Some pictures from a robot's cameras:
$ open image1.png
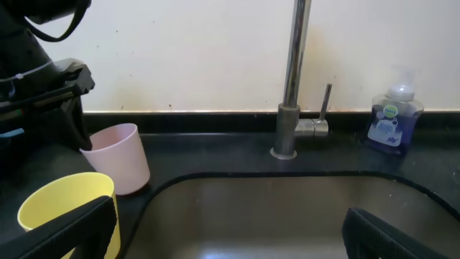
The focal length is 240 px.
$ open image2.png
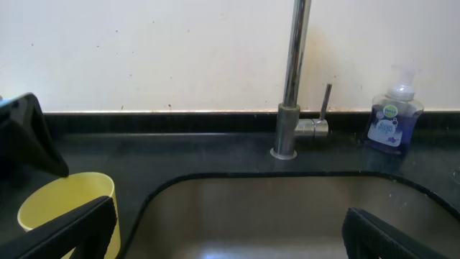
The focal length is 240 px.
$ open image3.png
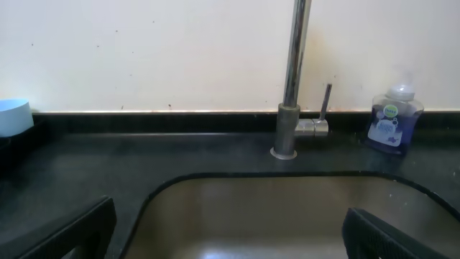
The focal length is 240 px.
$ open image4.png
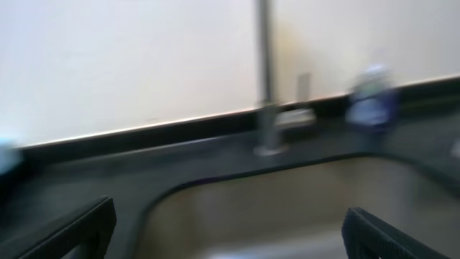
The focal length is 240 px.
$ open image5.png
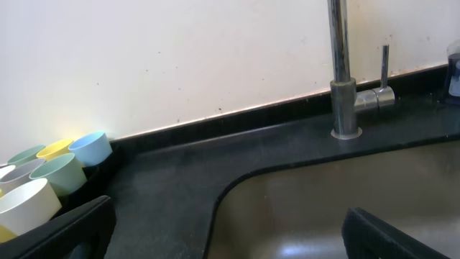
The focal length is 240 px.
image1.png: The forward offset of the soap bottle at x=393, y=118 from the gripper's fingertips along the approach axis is 32.3 centimetres.
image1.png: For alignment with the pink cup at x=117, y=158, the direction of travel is left.
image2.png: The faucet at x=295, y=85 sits 32.2 centimetres from the gripper's fingertips.
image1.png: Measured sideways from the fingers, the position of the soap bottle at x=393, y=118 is 29.3 centimetres to the right.
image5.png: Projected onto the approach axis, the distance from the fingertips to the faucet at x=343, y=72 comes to 29.0 centimetres.
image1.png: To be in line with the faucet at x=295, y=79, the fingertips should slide 9.9 centimetres to the right.
